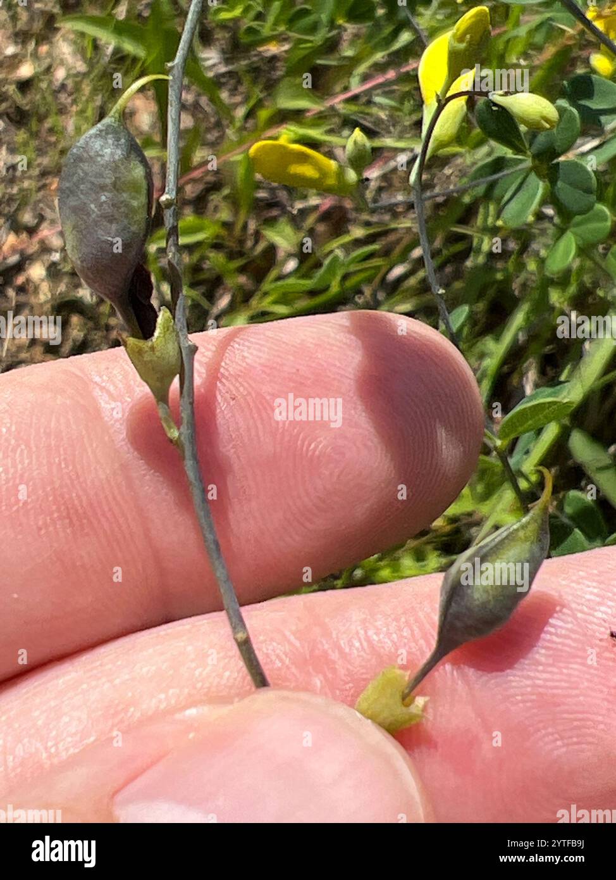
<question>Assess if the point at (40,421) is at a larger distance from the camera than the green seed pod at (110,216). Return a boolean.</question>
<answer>True</answer>
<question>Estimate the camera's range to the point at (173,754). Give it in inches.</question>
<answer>3.7 in</answer>
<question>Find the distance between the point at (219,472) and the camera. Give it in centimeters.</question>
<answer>11.4 cm</answer>
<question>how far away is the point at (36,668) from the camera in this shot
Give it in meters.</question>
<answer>0.119 m</answer>
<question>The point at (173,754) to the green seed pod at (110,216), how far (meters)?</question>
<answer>0.036 m</answer>
